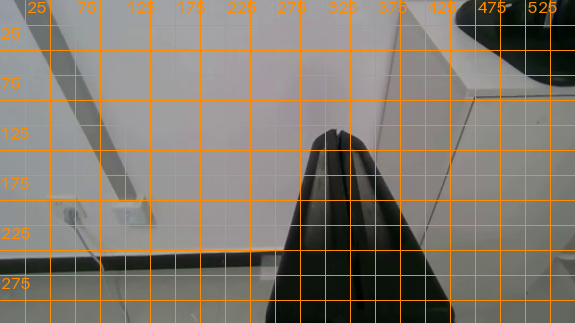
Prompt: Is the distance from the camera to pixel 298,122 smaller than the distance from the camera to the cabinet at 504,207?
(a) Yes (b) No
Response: (b)

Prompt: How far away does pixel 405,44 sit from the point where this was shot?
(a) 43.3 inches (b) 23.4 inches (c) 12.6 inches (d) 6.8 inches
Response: (b)

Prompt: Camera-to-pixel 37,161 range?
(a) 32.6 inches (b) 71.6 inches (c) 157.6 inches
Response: (a)

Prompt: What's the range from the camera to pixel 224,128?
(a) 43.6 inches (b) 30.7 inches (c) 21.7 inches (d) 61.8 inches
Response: (b)

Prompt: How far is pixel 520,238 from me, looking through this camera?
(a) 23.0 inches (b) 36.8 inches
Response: (a)

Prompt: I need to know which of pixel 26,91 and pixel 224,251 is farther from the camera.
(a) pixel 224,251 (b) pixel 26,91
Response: (a)

